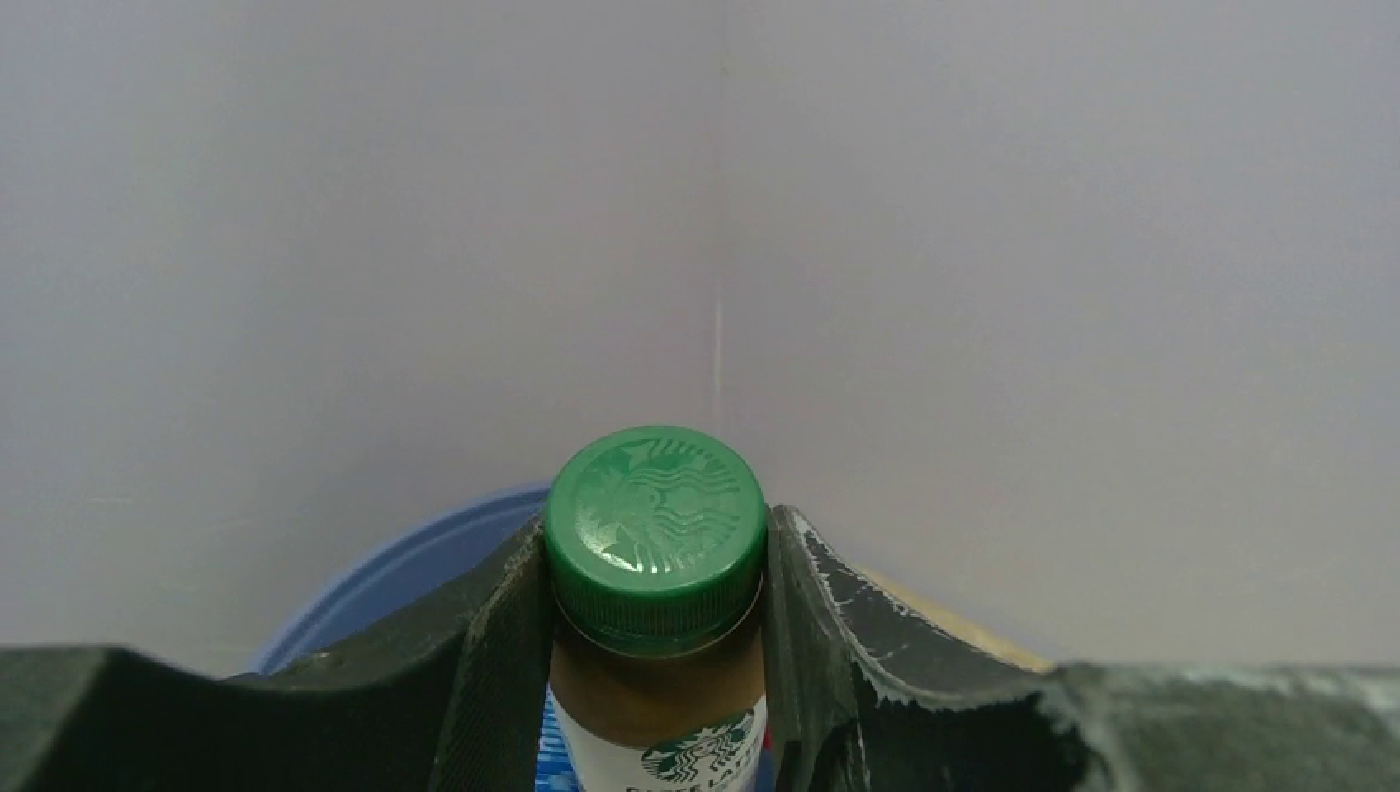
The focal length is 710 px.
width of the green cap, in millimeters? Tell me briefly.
The width across the green cap works out to 36mm.
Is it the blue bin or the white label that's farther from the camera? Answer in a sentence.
Of the blue bin and the white label, the one farther from the camera is the blue bin.
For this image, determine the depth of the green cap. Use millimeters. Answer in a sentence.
The distance between the lens and the green cap is 124mm.
